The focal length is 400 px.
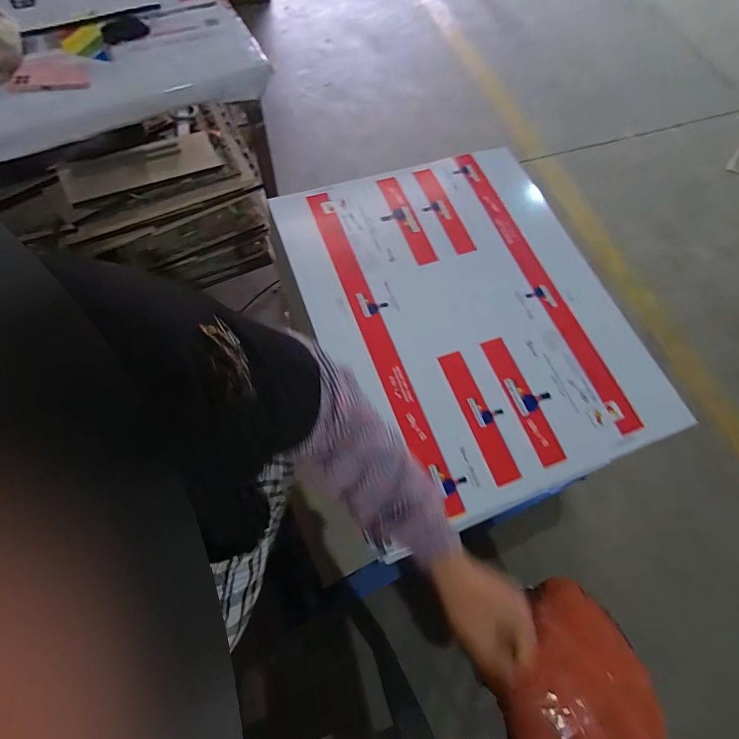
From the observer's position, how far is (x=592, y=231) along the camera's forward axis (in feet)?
7.87

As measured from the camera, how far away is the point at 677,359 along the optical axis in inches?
87.92

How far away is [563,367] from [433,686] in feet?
4.42

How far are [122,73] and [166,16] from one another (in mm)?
230

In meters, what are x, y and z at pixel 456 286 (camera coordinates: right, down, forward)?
(0.175, -0.166, 0.798)

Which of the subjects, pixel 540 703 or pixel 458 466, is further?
pixel 540 703

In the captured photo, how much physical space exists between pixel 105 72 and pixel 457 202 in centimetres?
92.8

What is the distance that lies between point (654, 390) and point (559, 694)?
63.7cm

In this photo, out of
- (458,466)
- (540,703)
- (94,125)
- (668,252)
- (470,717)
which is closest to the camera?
(458,466)

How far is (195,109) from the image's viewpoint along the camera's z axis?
1.41 m

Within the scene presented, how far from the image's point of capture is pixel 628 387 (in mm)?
748

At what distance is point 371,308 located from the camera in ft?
2.52

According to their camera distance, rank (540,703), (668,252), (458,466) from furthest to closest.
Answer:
(668,252) → (540,703) → (458,466)

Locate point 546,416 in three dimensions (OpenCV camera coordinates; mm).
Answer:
(315, 84, 705)

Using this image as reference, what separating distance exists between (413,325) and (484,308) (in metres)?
0.15

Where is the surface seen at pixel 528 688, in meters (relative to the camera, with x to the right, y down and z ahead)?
(0.321, 0.644, 0.801)

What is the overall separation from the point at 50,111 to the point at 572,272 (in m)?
1.27

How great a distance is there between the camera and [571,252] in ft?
2.77

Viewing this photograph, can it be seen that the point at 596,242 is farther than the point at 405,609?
Yes

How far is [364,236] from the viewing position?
83.0 cm

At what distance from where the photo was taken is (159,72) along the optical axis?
0.98 meters

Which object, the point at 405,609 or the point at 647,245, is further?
the point at 647,245

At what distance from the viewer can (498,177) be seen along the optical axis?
895mm
